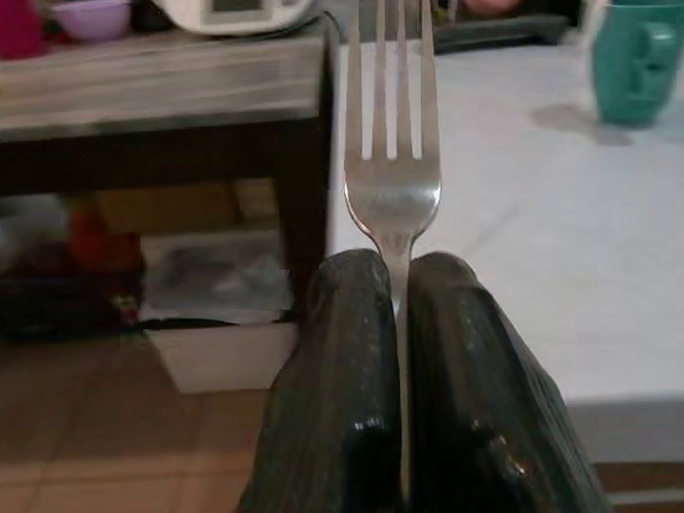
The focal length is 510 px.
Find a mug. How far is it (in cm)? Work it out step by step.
Location: (644, 35)
Endpoints: (593, 42), (677, 68)
Size in the image = sqrt((677 - 593)^2 + (68 - 42)^2) = 88 px
Real size: about 6.6 cm
Distance from the camera = focal length * real size / size in the image = 510 * 6.6 / 88 = 38.2 cm
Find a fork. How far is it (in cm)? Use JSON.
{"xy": [392, 194], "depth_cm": 11.8}
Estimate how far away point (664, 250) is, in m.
0.285
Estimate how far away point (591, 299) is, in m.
0.248
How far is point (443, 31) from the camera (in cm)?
72.2
